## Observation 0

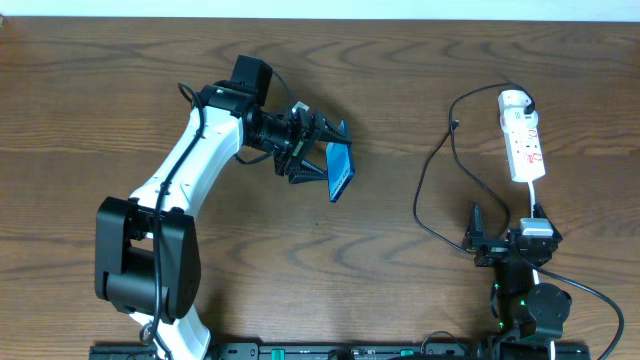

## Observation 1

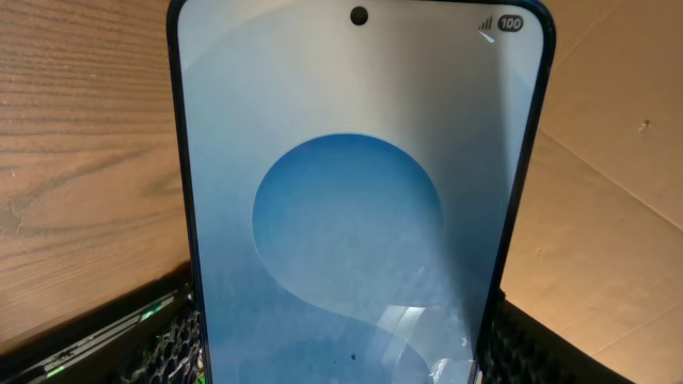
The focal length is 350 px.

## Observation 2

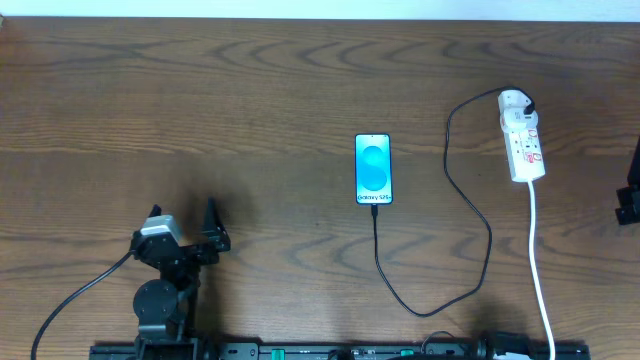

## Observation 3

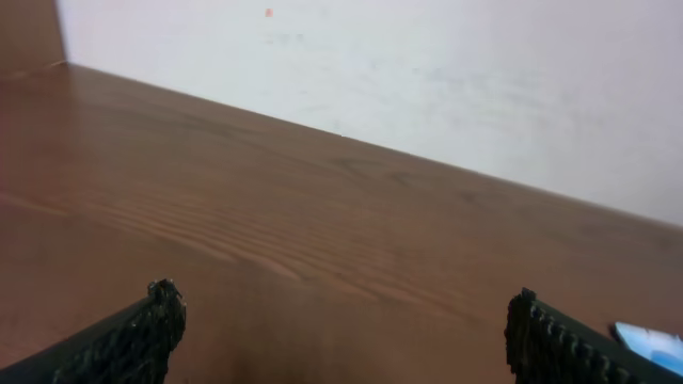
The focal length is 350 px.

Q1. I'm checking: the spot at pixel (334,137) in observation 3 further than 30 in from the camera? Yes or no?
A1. no

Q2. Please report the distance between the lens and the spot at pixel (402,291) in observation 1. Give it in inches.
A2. 3.4 in

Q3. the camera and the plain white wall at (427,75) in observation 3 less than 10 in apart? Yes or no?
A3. no

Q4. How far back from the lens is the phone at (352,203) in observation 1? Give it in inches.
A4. 3.1 in

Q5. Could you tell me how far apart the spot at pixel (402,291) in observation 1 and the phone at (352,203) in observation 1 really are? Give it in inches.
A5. 1.0 in

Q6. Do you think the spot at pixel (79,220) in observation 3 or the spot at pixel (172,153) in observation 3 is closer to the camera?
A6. the spot at pixel (79,220) in observation 3

